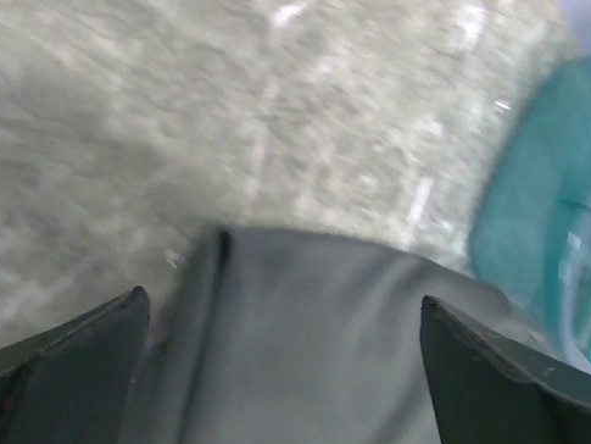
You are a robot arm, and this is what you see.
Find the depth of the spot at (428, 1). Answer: 27.1 cm
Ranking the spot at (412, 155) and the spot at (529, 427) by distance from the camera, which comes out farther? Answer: the spot at (412, 155)
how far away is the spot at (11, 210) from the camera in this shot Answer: 16.8 cm
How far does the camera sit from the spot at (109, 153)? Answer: 18.5 cm
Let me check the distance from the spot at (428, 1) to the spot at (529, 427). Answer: 25.3 cm
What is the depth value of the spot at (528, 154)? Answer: 32.8 cm
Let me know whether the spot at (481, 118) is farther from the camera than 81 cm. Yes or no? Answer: no
